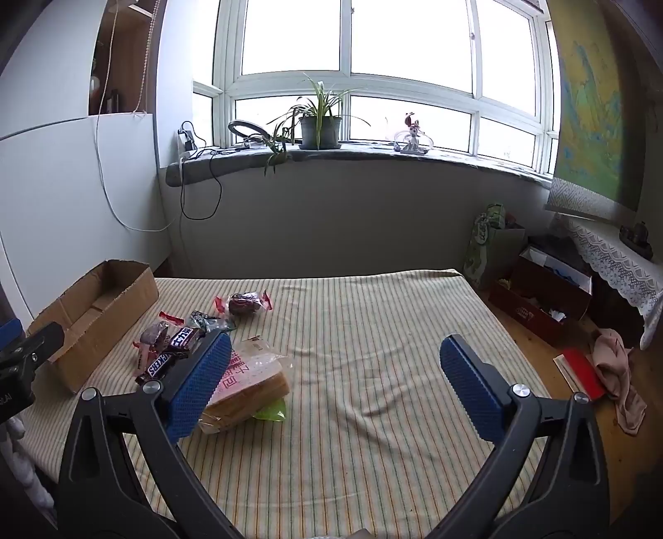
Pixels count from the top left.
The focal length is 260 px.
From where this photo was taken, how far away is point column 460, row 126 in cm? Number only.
134.6
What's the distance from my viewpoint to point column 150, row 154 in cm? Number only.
62.1
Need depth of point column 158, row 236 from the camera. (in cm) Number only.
72.3
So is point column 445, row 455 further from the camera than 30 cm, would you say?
No
